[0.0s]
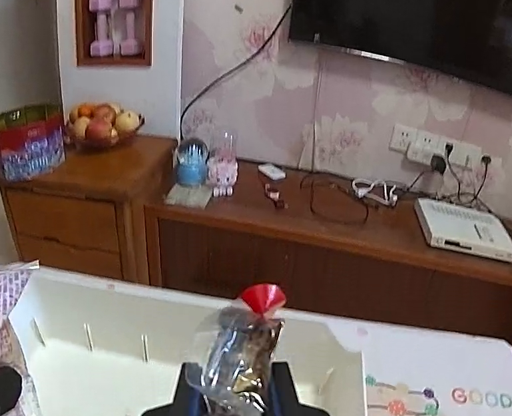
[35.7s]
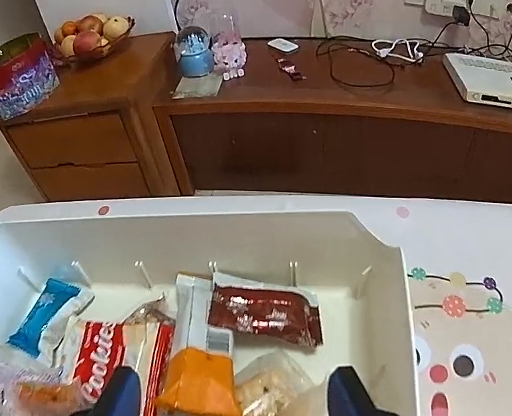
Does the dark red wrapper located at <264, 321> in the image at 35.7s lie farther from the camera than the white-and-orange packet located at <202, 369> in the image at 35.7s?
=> Yes.
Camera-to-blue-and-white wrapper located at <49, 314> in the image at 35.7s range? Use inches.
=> About 11.1 in.
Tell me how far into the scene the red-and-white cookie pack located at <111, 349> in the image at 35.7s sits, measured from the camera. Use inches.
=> About 9.4 in.
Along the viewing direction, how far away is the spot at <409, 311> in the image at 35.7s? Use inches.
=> About 7.6 in.
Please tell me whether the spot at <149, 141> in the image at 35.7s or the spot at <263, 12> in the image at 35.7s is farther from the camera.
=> The spot at <263, 12> in the image at 35.7s.
